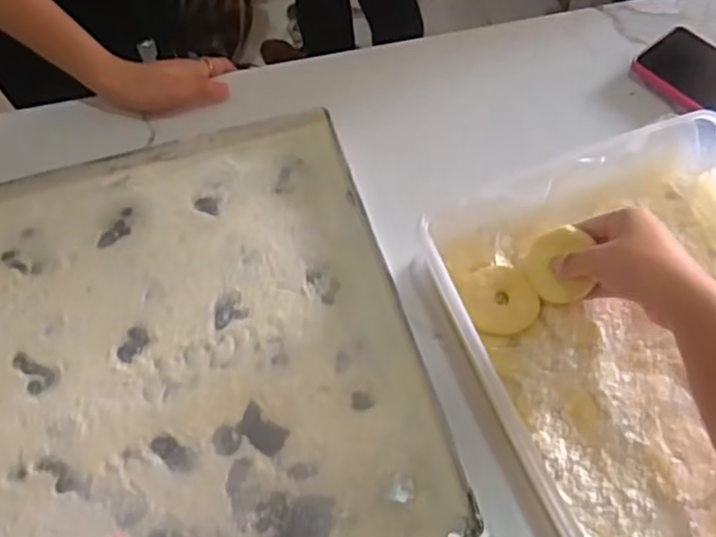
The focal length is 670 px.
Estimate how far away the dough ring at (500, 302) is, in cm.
53.4
